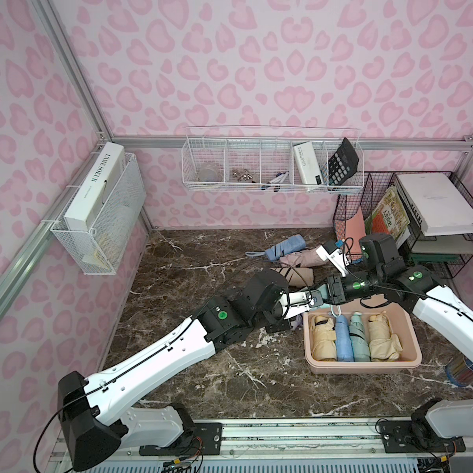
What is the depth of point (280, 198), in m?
1.168
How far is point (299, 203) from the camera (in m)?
1.185
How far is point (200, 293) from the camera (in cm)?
103.8
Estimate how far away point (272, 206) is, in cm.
119.0
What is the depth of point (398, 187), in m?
1.024
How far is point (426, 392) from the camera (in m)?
0.824
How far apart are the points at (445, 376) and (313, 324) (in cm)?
39.9
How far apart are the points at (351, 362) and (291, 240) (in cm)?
49.2
